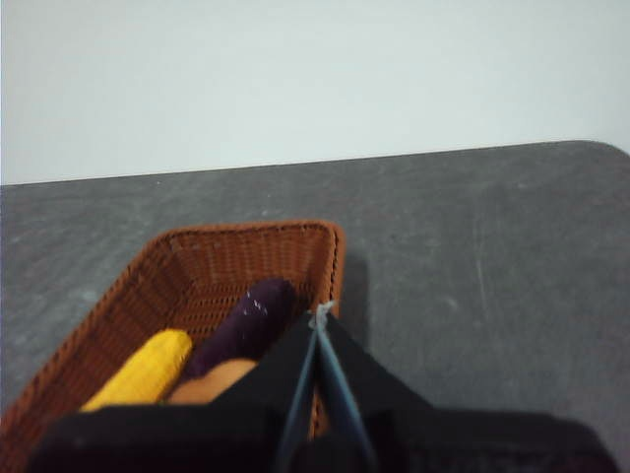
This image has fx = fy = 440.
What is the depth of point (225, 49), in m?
0.681
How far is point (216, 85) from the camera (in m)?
0.707
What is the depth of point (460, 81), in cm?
68.9
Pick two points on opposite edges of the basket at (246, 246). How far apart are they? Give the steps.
Physical size ≈ 27.1 cm
Edges: (24, 389), (333, 224)
Size in the image = √((333 − 24)² + (389 − 224)²) = 350 px
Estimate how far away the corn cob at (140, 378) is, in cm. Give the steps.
Physical size ≈ 3.5 cm
Edges: (125, 364), (161, 398)
Size in the image = √((161 − 125)² + (398 − 364)²) = 50 px
Distance = focal length × physical size / size in the image = 440 × 3.5 / 50 = 30.8 cm
